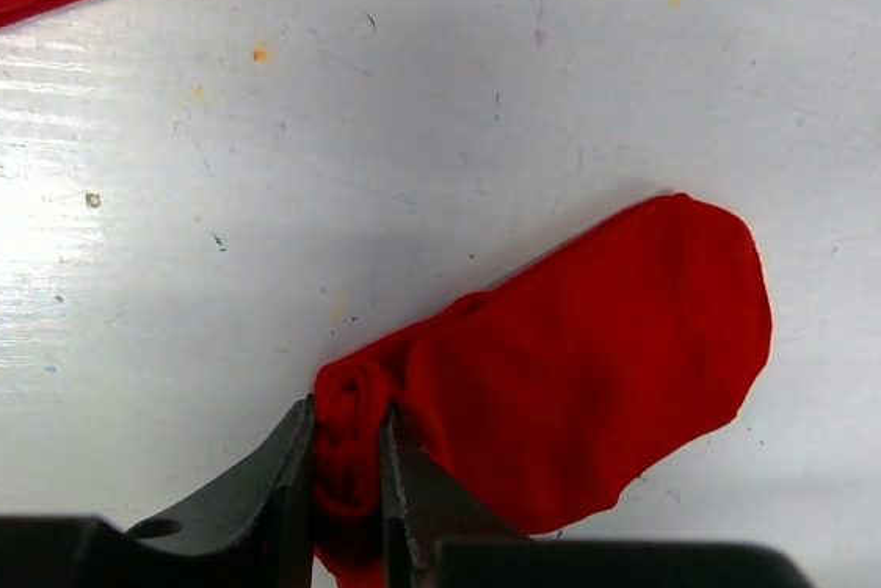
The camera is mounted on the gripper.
Q: Hey, is the red sock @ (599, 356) within 3.5 cm of your fingertips right now? Reply YES or NO.
A: NO
